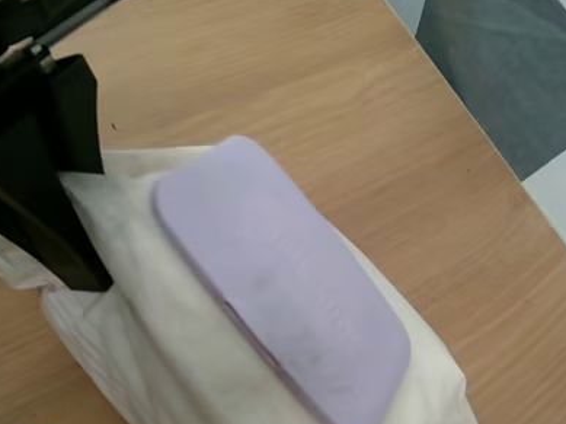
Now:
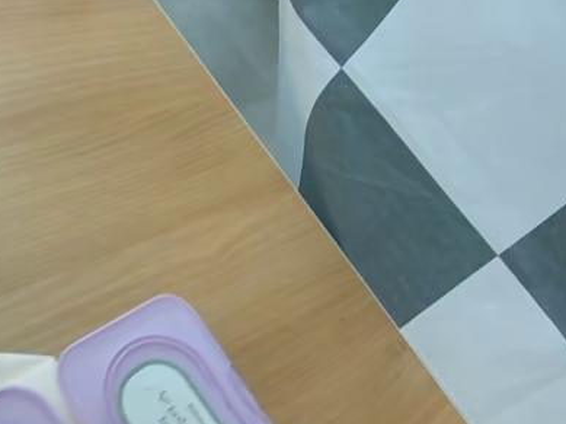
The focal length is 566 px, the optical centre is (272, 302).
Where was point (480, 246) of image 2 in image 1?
out of view
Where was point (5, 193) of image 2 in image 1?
[151, 33]
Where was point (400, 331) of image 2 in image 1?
[522, 184]
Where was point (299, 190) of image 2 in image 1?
[419, 42]
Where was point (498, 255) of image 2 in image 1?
out of view
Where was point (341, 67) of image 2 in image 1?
out of view
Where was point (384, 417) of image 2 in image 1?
[510, 261]
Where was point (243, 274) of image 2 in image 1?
[374, 121]
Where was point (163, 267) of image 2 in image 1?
[301, 110]
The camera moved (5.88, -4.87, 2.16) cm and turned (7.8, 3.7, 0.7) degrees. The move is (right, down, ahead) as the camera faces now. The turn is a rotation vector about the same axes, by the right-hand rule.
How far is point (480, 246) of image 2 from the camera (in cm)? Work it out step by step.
Same point in image 1: out of view, so can't triangulate
Estimated depth ≈ 33.9 cm
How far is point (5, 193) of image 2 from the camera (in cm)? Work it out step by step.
Same point in image 1: (151, 33)
Lens distortion: small
Corrected for the turn = (151, 33) rotated by (-7.8, -3.7, -0.7) degrees = (117, 121)
Shift in x = 117 - 5 = 112 px
Pixels from centre = 117 - 272 = -155 px
Depth = (focal length · move right - pixels from centre · move ahead) / shift = (566 · 5.88 - (-155) · 2.16) / 112 = (3328.08 - (-334.8)) / 112 = 3662.88 / 112 = 32.7 cm
